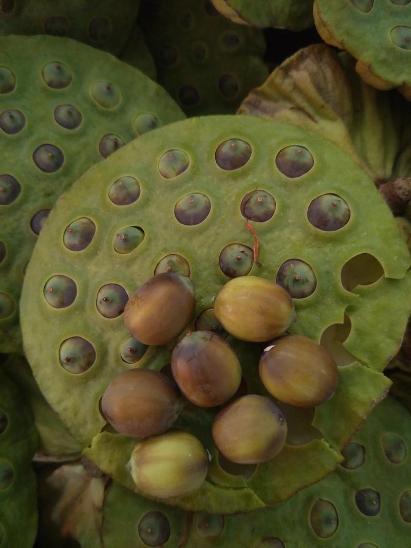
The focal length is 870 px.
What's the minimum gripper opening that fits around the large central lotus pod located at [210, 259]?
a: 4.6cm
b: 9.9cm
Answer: b
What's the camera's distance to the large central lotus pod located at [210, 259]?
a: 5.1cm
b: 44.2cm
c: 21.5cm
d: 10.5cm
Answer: c
